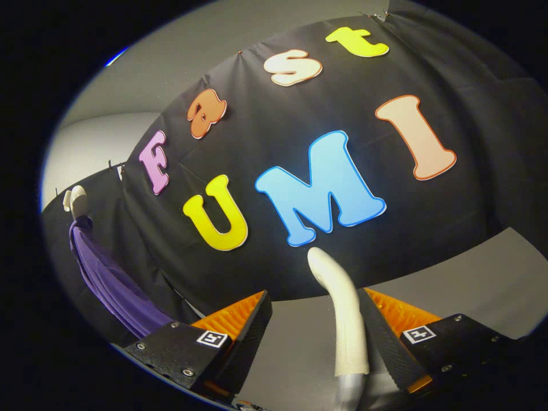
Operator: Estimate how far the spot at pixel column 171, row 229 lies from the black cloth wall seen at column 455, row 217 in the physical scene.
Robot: About 116.7 centimetres, straight-line.
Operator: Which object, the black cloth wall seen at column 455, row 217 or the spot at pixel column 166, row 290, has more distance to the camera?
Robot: The spot at pixel column 166, row 290 is the more distant one.
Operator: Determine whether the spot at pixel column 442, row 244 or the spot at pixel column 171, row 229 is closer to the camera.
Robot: That would be the spot at pixel column 442, row 244.
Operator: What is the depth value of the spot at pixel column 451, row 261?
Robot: The camera is 18.4 centimetres from the spot at pixel column 451, row 261.
